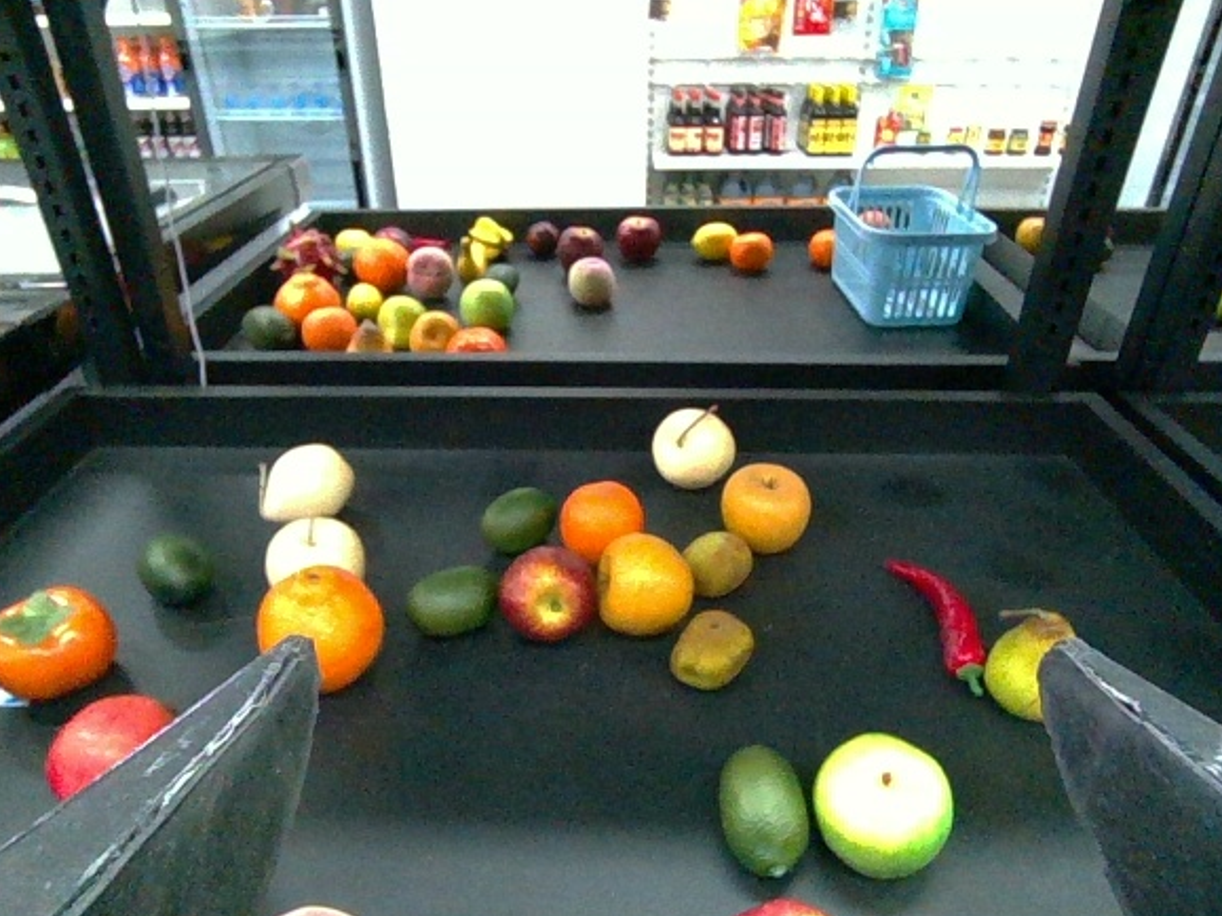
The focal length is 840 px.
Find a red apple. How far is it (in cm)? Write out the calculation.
Position in the image: (545, 589)
Edge pixels: (547, 545), (547, 642)
Span in pixels = 642 - 545 = 97 px
Real span ≈ 8.2 cm
Distance = focal length × real span / span in pixels = 840 × 8.2 / 97 = 71.0 cm
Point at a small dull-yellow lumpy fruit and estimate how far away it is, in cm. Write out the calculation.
Position in the image: (710, 649)
Edge pixels: (688, 687), (735, 616)
Span in pixels = √((735 - 688)² + (687 - 616)²) = 85 px
Real span ≈ 6.8 cm
Distance = focal length × real span / span in pixels = 840 × 6.8 / 85 = 67.2 cm
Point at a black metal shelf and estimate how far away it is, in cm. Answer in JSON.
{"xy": [564, 811], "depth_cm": 57.5}
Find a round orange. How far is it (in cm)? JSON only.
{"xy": [600, 518], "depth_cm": 78.1}
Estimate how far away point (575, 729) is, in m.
0.637
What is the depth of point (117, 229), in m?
0.926
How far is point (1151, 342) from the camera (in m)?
0.990
